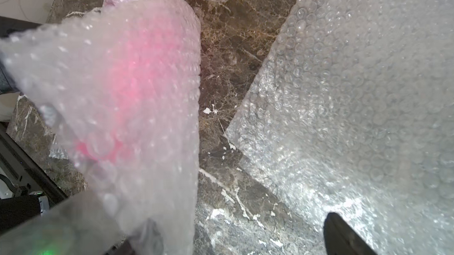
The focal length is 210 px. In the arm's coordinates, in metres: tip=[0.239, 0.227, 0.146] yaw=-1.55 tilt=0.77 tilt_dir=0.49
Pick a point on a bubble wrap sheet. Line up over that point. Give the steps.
Bubble wrap sheet: pixel (387, 126)
Spot straight below the gripper: (296, 186)
Error right in the image ≈ 0.080 m
Error up in the image ≈ 0.052 m
Image right, in the arm's axes = (cos(yaw), sin(yaw)) = (cos(-1.55), sin(-1.55)) = (0.021, -1.000)
Image up, in the arm's axes = (-sin(yaw), cos(yaw)) = (1.000, 0.021)
Move = error right × image right + error up × image up = 0.080 × (0.021, -1.000) + 0.052 × (1.000, 0.021) = (0.054, -0.079) m
Target = tip + move = (0.239, 0.227) + (0.054, -0.079) = (0.293, 0.148) m
Length of the move = √(0.054² + (-0.079)²) = 0.096 m
Lined up before the move (within 0.02 m)? 0.096 ≥ 0.02, so no
